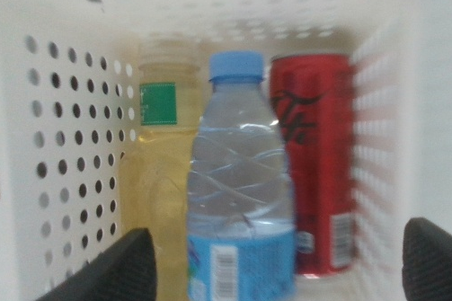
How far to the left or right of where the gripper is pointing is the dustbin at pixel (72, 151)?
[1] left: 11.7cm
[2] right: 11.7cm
[1] left: 11.7cm
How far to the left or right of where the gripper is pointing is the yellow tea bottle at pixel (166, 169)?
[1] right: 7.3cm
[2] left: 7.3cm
[2] left: 7.3cm
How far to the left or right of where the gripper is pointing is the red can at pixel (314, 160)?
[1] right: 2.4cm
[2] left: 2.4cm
[1] right: 2.4cm
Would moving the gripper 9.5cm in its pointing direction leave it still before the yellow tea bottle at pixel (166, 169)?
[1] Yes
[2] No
[1] Yes
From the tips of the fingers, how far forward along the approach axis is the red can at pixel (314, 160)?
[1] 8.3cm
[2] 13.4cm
[2] 13.4cm
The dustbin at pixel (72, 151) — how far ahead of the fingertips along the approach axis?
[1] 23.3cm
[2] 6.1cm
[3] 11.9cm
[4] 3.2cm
[3] 11.9cm
